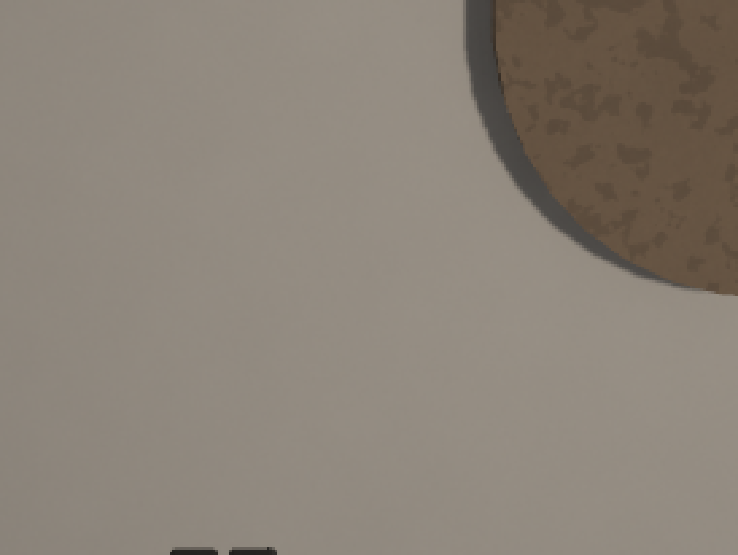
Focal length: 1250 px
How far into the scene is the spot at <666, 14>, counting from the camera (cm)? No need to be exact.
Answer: About 16cm.
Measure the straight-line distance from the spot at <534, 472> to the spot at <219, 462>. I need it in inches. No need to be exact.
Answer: About 2in.
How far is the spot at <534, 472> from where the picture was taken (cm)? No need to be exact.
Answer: About 20cm.
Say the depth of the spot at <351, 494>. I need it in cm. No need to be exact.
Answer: About 20cm.
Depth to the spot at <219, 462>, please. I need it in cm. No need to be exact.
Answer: About 20cm.
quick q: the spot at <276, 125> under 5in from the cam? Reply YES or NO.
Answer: NO.
